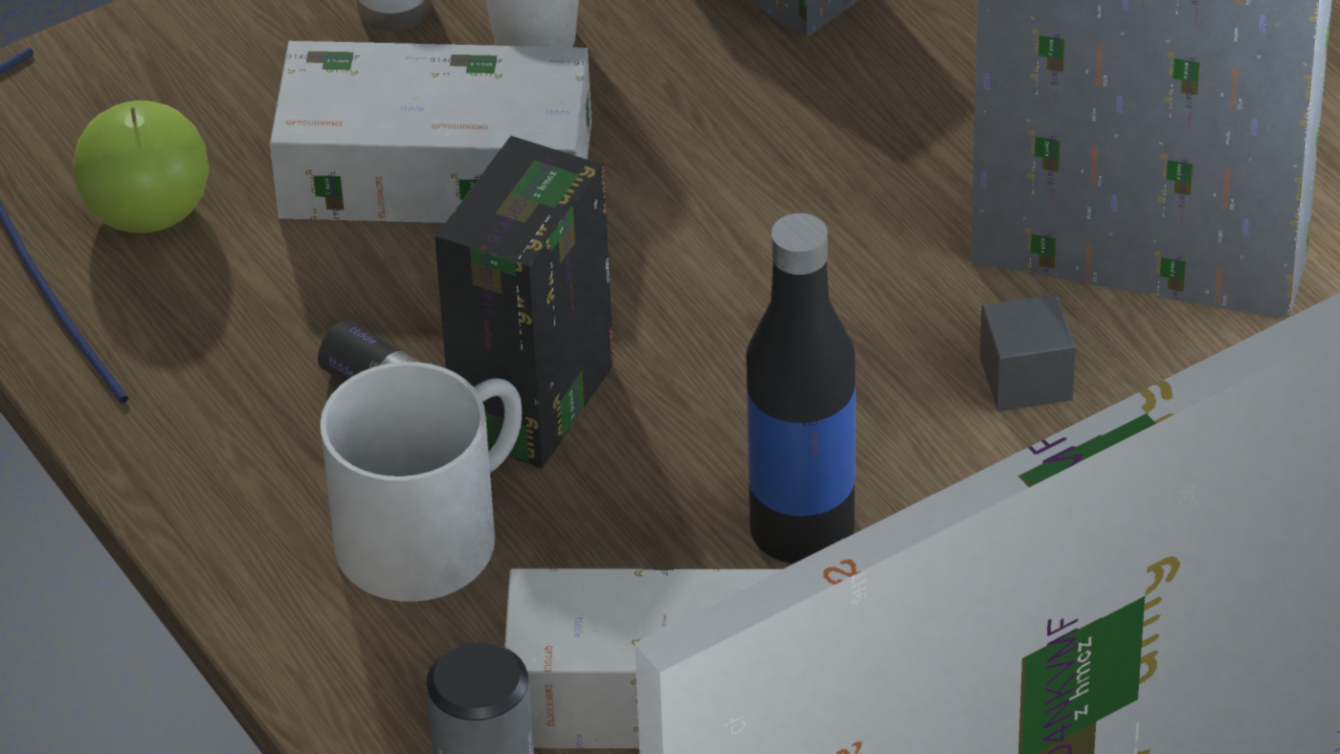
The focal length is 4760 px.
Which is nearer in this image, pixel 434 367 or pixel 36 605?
pixel 434 367

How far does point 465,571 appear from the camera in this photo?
2.683 meters

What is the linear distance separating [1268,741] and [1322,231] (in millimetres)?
618

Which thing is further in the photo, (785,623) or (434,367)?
(434,367)

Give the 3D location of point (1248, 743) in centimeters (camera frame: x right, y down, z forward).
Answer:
(28.2, 17.9, 231.8)

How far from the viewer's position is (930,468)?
9.007ft

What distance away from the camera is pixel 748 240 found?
2.883 meters

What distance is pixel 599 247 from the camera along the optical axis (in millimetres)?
2729

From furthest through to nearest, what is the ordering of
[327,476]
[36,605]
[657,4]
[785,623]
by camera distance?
[36,605] → [657,4] → [327,476] → [785,623]

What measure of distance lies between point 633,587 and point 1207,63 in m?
0.449

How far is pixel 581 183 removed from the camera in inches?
105.65

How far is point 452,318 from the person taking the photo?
2697mm

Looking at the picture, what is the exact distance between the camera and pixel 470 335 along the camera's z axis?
8.859 feet

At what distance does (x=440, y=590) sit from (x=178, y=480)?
182mm

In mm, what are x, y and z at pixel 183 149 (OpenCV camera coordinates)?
(-293, -137, 2860)

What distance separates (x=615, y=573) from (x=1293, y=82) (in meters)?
0.478

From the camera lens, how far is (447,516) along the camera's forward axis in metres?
2.643
